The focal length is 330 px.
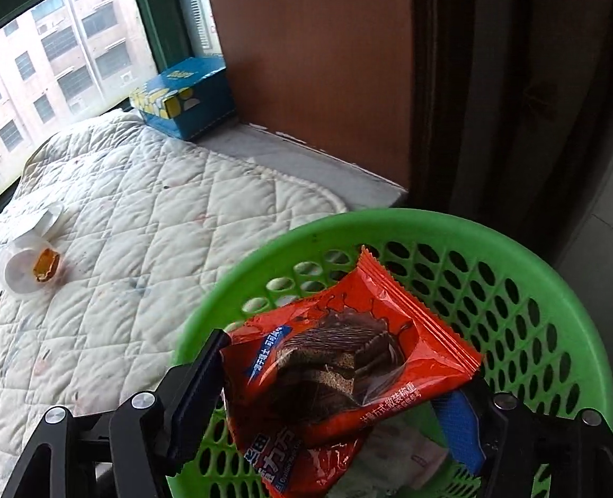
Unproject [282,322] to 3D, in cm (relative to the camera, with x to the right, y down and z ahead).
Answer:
(-0.9, 2.6, 11.5)

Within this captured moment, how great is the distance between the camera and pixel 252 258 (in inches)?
8.54

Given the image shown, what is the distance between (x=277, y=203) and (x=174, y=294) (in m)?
0.14

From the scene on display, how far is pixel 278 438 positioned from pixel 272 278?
0.14 metres

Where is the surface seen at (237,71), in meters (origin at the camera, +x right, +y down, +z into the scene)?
(-0.097, -0.245, 0.398)

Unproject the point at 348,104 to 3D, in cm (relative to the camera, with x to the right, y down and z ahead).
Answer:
(4.1, -14.5, 30.3)

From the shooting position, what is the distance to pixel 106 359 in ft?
0.79

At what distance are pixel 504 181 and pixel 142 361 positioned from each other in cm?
65.2

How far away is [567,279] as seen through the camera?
1.461 feet

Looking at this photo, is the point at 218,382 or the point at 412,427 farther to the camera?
the point at 412,427

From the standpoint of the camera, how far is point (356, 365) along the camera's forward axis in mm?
92

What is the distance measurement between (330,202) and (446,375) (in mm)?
256

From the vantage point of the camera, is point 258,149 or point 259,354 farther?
point 258,149

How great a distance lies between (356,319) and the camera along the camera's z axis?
0.11 meters

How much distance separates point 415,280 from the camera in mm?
254

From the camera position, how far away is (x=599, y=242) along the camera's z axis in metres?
0.35

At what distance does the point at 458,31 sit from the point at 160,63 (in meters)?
0.79

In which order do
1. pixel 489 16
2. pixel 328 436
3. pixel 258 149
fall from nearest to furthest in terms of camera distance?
pixel 328 436 → pixel 489 16 → pixel 258 149

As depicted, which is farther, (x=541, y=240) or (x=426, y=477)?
(x=541, y=240)

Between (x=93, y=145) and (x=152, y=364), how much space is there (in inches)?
21.79

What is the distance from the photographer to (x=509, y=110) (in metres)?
0.44

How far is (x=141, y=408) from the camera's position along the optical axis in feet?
0.22

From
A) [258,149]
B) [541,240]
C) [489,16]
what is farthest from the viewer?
[541,240]
